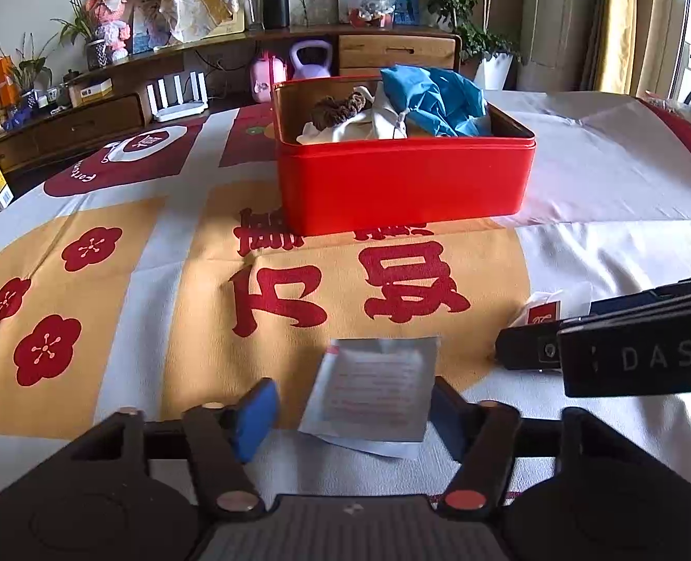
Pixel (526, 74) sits 153.8 cm from the camera.
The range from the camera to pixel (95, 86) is 126.8 cm.
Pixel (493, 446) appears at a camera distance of 7.5 cm.
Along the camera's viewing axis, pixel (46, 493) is 4.7 cm out.
